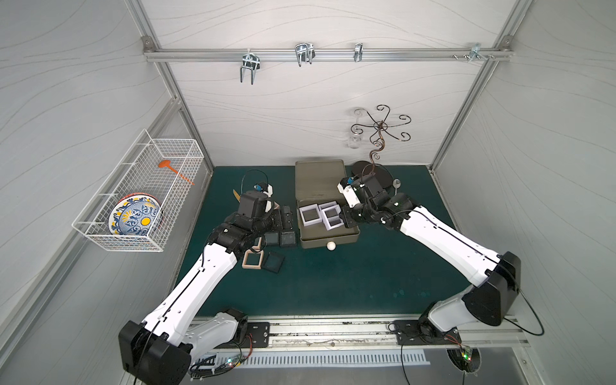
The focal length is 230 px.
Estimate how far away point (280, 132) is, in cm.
109.5
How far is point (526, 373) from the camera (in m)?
0.692
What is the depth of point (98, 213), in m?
0.578
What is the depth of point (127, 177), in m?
0.671
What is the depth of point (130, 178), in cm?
67.9
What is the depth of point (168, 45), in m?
0.823
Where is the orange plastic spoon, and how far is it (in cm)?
(165, 163), 80.0 cm
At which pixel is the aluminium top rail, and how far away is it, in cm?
(357, 53), 80.0 cm
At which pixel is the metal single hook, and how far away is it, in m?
(358, 52), 0.803 m
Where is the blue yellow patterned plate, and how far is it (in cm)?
(133, 213), 63.4 cm
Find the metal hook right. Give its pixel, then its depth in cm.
(475, 50), 78.0 cm
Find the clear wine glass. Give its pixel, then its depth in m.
(357, 113), 0.974 m
